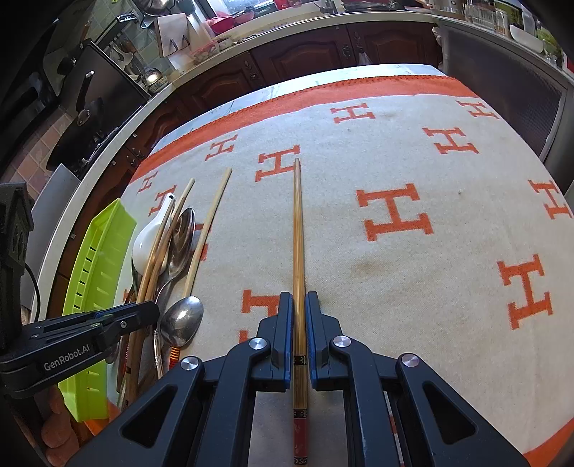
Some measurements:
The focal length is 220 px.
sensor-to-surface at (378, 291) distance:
12 centimetres.
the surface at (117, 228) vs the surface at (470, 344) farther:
The surface at (117, 228).
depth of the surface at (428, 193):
14 centimetres.
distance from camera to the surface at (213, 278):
16 centimetres.
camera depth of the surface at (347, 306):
12 centimetres.
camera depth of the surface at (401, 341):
10 centimetres.
